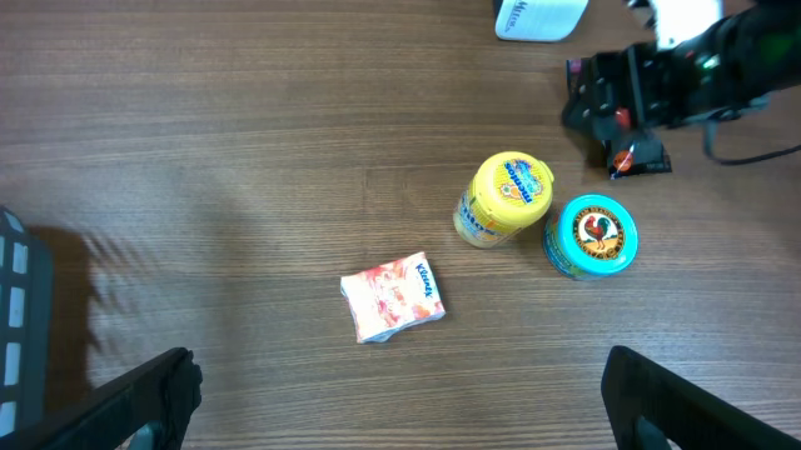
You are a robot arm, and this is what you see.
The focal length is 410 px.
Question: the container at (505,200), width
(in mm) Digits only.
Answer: 54

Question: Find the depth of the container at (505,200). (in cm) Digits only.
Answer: 28.4

